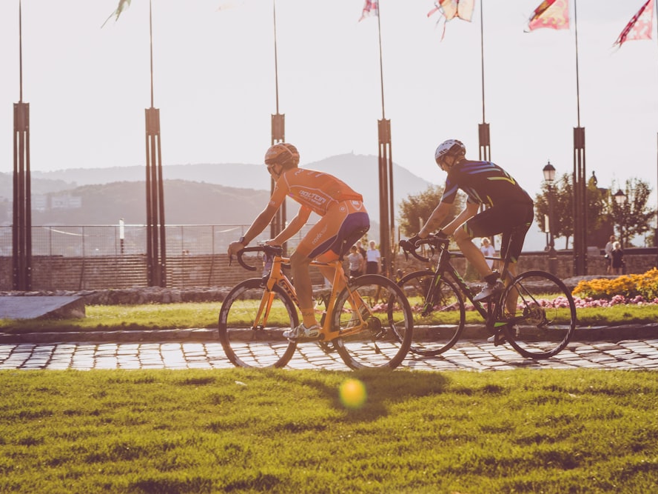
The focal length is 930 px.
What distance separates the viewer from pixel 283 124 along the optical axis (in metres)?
25.5

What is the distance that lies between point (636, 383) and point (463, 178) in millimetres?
2385

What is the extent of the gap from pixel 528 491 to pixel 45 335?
29.0ft

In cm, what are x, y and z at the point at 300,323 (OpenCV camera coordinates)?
(-23, 60, 725)

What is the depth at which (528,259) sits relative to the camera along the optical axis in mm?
36563

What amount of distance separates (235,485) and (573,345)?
6.12 metres

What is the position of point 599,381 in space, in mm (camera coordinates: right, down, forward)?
(1690, 838, 5809)

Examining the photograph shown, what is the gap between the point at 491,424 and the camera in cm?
487

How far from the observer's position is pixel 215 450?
14.8 feet

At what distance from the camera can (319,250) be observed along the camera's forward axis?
6.91m

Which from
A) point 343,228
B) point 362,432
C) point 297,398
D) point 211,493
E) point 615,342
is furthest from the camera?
point 615,342

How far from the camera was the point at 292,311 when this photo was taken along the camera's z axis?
731cm

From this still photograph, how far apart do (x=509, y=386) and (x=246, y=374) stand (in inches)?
77.3

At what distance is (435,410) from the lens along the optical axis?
521 cm

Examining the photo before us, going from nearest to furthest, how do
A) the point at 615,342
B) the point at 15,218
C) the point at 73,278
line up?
the point at 615,342 < the point at 15,218 < the point at 73,278

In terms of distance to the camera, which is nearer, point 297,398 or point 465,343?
point 297,398

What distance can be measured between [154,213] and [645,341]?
17939 mm

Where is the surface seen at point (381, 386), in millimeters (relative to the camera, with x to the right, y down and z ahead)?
(338, 896, 5961)

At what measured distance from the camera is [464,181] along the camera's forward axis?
7.45 meters

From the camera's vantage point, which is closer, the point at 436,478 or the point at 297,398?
the point at 436,478

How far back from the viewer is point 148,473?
4.17 meters

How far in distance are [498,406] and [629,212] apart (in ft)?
238

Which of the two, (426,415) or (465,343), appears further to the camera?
(465,343)
